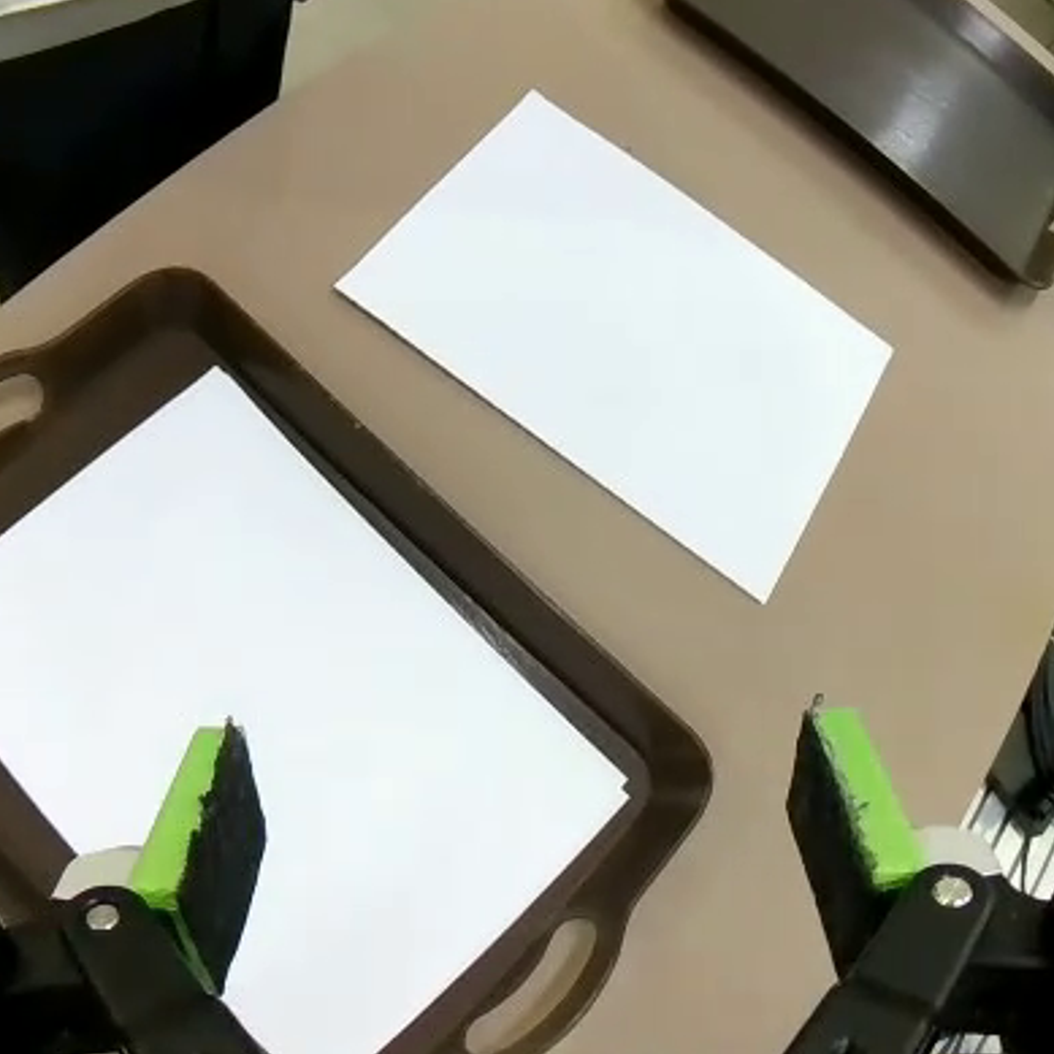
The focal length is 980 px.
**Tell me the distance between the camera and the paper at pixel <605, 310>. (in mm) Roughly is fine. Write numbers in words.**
five hundred seventy-four millimetres

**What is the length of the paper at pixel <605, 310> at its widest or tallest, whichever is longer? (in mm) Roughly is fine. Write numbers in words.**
two hundred ninety-six millimetres

